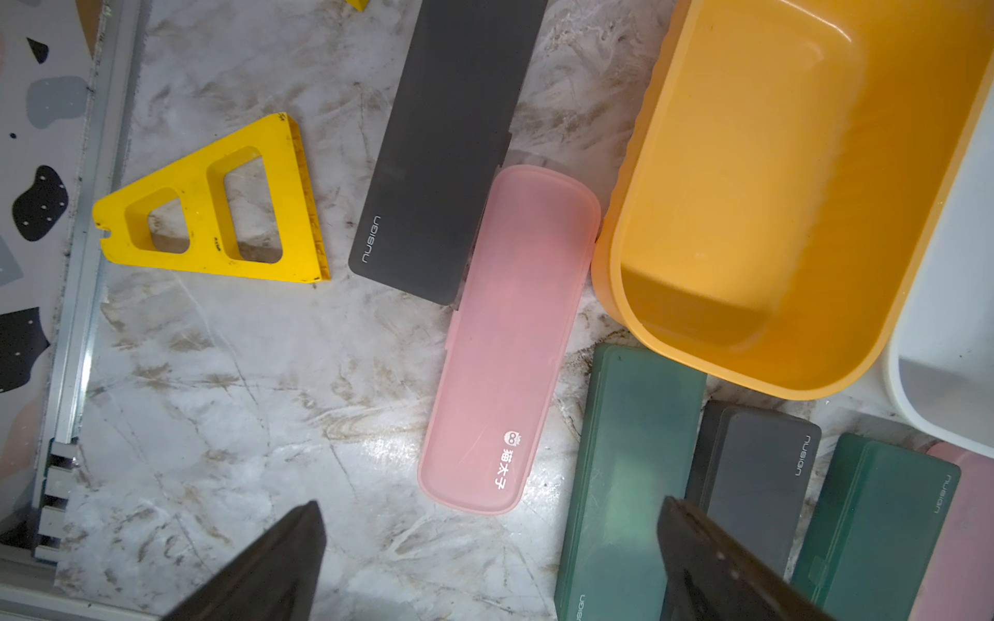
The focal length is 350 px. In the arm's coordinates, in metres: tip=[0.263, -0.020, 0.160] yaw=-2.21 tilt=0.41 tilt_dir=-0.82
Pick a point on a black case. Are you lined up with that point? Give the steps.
Black case: at (446, 145)
Going straight down, the gripper lands at: (476, 389)
Offset right in the picture ≈ -0.016 m
Offset up in the picture ≈ 0.141 m
Picture right, in the arm's axes = (cos(yaw), sin(yaw)) = (cos(-2.21), sin(-2.21)) = (-0.597, -0.803)
Picture up, in the arm's axes = (-sin(yaw), cos(yaw)) = (0.803, -0.597)
Move = offset right × picture right + offset up × picture up = -0.016 × (-0.597, -0.803) + 0.141 × (0.803, -0.597) = (0.123, -0.071) m
Goal = tip + move = (0.263, -0.020) + (0.123, -0.071) = (0.386, -0.091) m
Distance to move = √(0.123² + (-0.071)²) = 0.142 m
Lined up (within 0.02 m)? 0.142 ≥ 0.02, so no
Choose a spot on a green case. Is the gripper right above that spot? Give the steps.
Green case: at (629, 474)
Going straight down, the gripper lands at: (476, 389)
Offset right in the picture ≈ 0.102 m
Offset up in the picture ≈ -0.054 m
Picture right, in the arm's axes = (cos(yaw), sin(yaw)) = (cos(-2.21), sin(-2.21)) = (-0.597, -0.803)
Picture up, in the arm's axes = (-sin(yaw), cos(yaw)) = (0.803, -0.597)
Move = offset right × picture right + offset up × picture up = 0.102 × (-0.597, -0.803) + (-0.054) × (0.803, -0.597) = (-0.104, -0.050) m
Goal = tip + move = (0.263, -0.020) + (-0.104, -0.050) = (0.159, -0.070) m
Distance to move = √((-0.104)² + (-0.050)²) = 0.115 m
Lined up (within 0.02 m)? 0.115 ≥ 0.02, so no
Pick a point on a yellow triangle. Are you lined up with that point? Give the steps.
Yellow triangle: at (225, 204)
Going straight down, the gripper lands at: (476, 389)
Offset right in the picture ≈ -0.158 m
Offset up in the picture ≈ 0.113 m
Picture right, in the arm's axes = (cos(yaw), sin(yaw)) = (cos(-2.21), sin(-2.21)) = (-0.597, -0.803)
Picture up, in the arm's axes = (-sin(yaw), cos(yaw)) = (0.803, -0.597)
Move = offset right × picture right + offset up × picture up = -0.158 × (-0.597, -0.803) + 0.113 × (0.803, -0.597) = (0.185, 0.059) m
Goal = tip + move = (0.263, -0.020) + (0.185, 0.059) = (0.448, 0.039) m
Distance to move = √(0.185² + 0.059²) = 0.194 m
Lined up (within 0.02 m)? 0.194 ≥ 0.02, so no
